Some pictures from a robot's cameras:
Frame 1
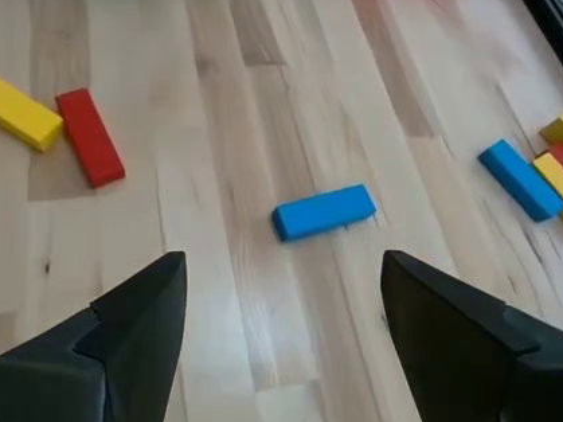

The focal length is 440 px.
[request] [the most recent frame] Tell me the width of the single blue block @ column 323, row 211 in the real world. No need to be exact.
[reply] Maybe 3 centimetres.
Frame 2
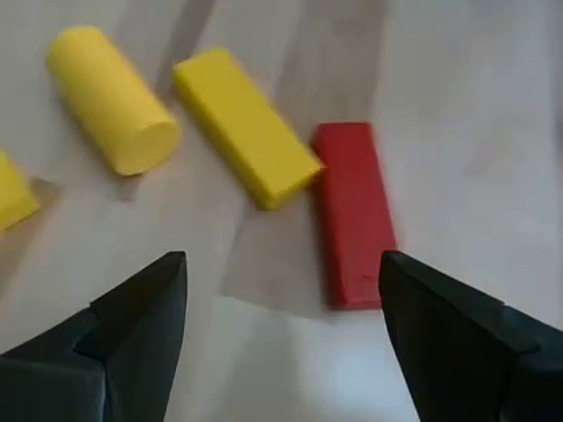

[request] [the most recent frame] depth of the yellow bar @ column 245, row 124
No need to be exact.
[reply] It's 18 centimetres away.
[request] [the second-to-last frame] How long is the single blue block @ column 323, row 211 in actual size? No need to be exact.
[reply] That's around 8 centimetres.
